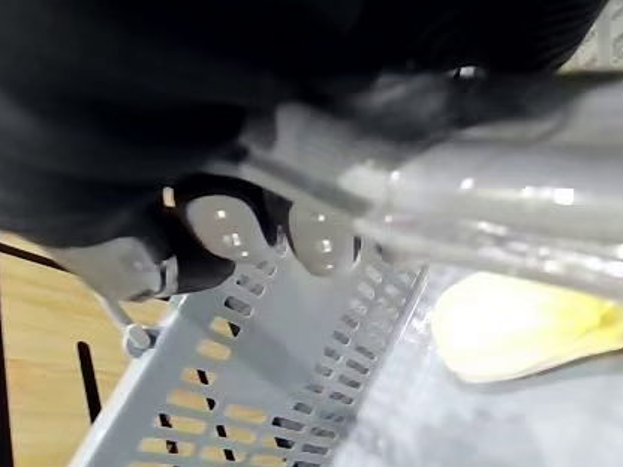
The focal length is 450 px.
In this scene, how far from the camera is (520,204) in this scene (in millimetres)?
51

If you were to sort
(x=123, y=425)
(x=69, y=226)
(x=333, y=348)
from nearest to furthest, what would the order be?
(x=69, y=226)
(x=123, y=425)
(x=333, y=348)

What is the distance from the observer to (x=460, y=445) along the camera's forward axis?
0.910 ft

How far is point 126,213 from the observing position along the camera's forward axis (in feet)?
0.256

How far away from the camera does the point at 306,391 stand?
28.5 centimetres

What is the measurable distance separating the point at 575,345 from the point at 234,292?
19.1cm

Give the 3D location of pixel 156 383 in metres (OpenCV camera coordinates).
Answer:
(-0.074, 0.072, 0.213)

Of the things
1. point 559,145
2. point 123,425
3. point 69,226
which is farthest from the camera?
point 123,425

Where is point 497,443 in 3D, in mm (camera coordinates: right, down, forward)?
(115, 130, 265)

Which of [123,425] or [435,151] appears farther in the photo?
[123,425]

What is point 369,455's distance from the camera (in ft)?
0.999

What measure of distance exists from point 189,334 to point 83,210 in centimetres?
16.0

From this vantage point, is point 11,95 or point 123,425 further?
point 123,425

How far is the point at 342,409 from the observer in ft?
1.021

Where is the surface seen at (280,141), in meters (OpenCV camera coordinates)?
(-0.004, -0.013, 0.068)

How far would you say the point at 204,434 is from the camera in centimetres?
23.7

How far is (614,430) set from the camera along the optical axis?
0.237 meters

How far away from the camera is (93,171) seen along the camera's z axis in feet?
0.207

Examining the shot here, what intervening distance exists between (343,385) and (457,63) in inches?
10.77

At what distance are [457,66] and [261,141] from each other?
0.103ft

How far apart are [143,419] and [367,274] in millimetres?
163

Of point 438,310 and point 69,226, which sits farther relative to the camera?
point 438,310

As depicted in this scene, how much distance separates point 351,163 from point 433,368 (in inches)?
10.96
